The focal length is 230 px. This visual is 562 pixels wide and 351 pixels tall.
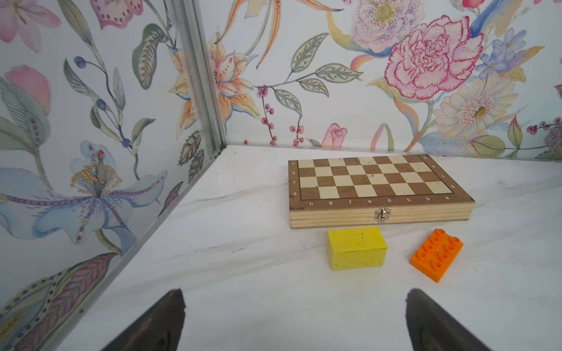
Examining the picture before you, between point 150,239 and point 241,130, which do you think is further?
point 241,130

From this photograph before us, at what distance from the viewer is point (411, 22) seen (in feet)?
1.258

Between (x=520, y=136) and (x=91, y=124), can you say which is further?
(x=520, y=136)

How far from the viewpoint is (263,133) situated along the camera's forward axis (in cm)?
54.4

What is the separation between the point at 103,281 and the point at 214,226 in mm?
157

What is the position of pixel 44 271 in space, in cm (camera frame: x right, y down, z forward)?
(-25.2, 9.6, 26.6)

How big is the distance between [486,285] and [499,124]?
1.185 ft

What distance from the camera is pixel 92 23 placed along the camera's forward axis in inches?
11.51

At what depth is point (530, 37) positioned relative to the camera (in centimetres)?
35.7

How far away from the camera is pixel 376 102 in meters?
0.457

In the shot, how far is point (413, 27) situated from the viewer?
1.268 feet

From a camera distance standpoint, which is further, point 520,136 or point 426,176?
point 520,136

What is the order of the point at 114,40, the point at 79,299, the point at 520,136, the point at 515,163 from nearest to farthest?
1. the point at 79,299
2. the point at 114,40
3. the point at 515,163
4. the point at 520,136

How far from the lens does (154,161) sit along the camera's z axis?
15.83 inches

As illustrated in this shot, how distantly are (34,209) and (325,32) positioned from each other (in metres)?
0.467

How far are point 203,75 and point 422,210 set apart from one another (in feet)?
1.493

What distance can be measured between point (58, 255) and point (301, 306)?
277mm

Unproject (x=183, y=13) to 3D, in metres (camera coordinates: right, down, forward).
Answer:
(-0.176, -0.274, 0.426)

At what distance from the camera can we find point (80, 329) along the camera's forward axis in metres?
0.226

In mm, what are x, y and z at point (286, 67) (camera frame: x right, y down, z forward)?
(13, -203, 463)

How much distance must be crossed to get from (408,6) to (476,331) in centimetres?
43.8

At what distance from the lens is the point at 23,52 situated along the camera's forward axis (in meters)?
0.236

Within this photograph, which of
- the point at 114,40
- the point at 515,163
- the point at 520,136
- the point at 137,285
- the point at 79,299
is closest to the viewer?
the point at 137,285
